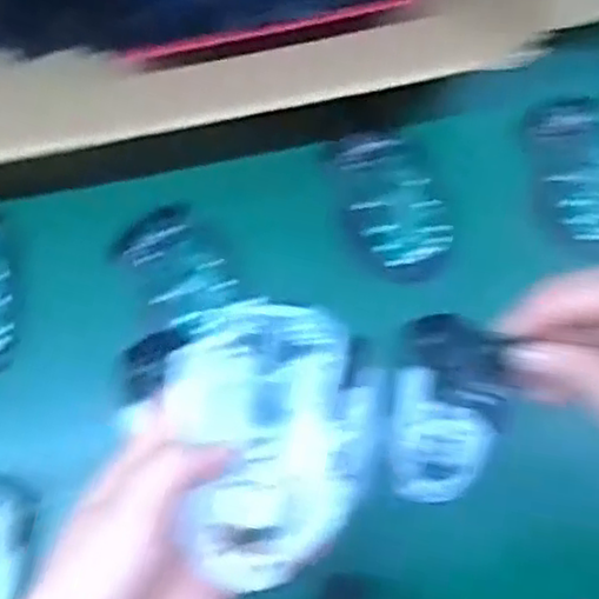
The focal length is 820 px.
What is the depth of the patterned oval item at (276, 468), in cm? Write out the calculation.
Endpoints: (262, 300), (262, 591)
Actual size ≈ 12.5 cm
Size in the image = 591 - 300 = 291 px
Depth = focal length × actual size / size in the image = 820 × 12.5 / 291 = 35.2 cm
